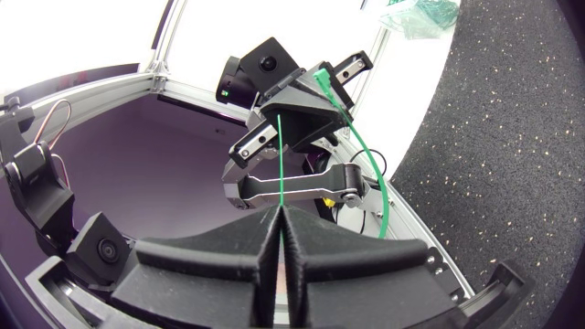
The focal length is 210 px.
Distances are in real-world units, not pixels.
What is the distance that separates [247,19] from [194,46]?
215 millimetres

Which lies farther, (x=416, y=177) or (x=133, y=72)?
(x=133, y=72)

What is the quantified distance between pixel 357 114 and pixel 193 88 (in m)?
0.611

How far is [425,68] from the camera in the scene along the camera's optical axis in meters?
0.430

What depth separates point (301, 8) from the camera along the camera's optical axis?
0.620 m

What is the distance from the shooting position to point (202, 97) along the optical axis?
67.5 cm

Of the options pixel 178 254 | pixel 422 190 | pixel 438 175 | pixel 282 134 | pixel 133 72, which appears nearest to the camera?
pixel 178 254

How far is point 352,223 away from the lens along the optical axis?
0.572 metres

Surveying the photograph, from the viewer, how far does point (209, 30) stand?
0.623 m

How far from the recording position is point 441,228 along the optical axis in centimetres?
28.2

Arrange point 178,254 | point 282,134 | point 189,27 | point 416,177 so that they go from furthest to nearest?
point 189,27 > point 416,177 > point 282,134 > point 178,254

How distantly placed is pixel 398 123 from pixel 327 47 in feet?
1.296

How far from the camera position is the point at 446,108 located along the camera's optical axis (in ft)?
1.110

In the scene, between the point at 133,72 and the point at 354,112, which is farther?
the point at 354,112

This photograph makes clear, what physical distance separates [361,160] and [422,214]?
270 mm

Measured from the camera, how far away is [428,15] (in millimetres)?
307

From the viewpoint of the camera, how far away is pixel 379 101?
0.622 metres

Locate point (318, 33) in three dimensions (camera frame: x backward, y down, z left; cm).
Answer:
(-66.5, -44.4, -12.7)

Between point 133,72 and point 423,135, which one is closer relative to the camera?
point 423,135

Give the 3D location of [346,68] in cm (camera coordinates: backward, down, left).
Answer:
(-18.0, -8.2, -6.0)

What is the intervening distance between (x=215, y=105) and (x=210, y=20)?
32.6cm

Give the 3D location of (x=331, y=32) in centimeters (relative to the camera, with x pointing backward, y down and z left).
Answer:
(-66.4, -45.3, -17.6)

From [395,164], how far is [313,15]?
58.4cm
